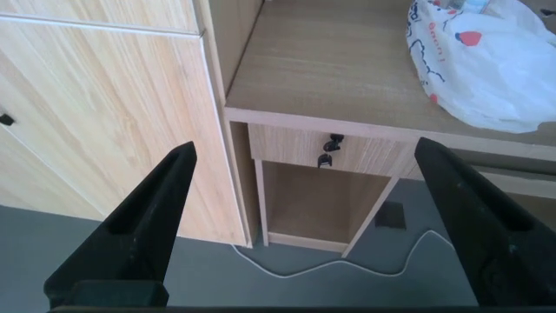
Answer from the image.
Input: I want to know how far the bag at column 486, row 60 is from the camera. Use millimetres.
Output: 368 millimetres.
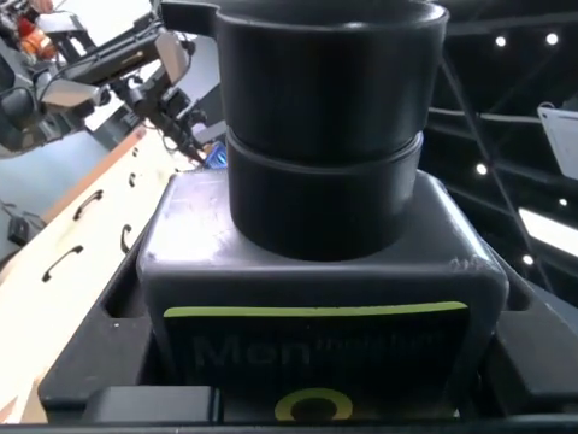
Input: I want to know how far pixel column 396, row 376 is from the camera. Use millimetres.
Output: 79 millimetres.
